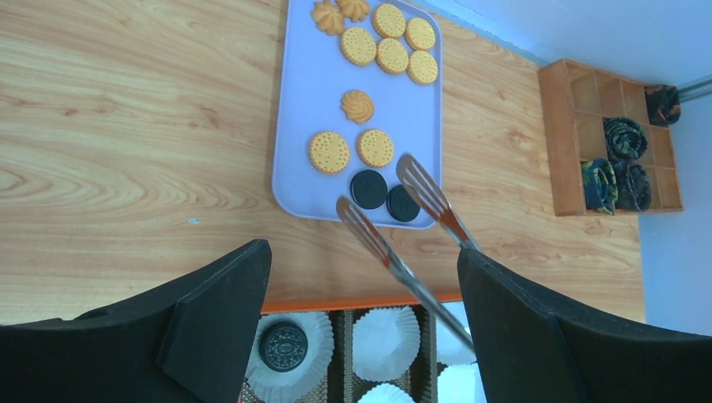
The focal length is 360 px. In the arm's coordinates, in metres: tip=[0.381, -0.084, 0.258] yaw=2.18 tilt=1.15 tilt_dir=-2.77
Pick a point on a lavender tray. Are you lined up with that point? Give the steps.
Lavender tray: at (320, 75)
Spot straight below the gripper: (247, 269)
Offset right in the image ≈ 0.061 m
Offset up in the image ≈ 0.226 m
Image right, in the arm's axes = (cos(yaw), sin(yaw)) = (cos(2.18), sin(2.18)) = (-0.572, 0.820)
Image up, in the arm's axes = (-sin(yaw), cos(yaw)) = (-0.820, -0.572)
Move = offset right × image right + offset up × image up = 0.061 × (-0.572, 0.820) + 0.226 × (-0.820, -0.572) = (-0.220, -0.079) m
Goal = tip + move = (0.381, -0.084) + (-0.220, -0.079) = (0.161, -0.163) m
Distance to move = √((-0.220)² + (-0.079)²) = 0.234 m
Lined up (within 0.02 m)? 0.234 ≥ 0.02, so no
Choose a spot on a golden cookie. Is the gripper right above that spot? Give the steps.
Golden cookie: at (377, 150)
Spot straight below the gripper: (247, 269)
Offset right in the image ≈ 0.137 m
Offset up in the image ≈ 0.145 m
Image right, in the arm's axes = (cos(yaw), sin(yaw)) = (cos(2.18), sin(2.18)) = (-0.572, 0.820)
Image up, in the arm's axes = (-sin(yaw), cos(yaw)) = (-0.820, -0.572)
Move = offset right × image right + offset up × image up = 0.137 × (-0.572, 0.820) + 0.145 × (-0.820, -0.572) = (-0.197, 0.029) m
Goal = tip + move = (0.381, -0.084) + (-0.197, 0.029) = (0.184, -0.055) m
Distance to move = √((-0.197)² + 0.029²) = 0.199 m
Lined up (within 0.02 m)? 0.199 ≥ 0.02, so no
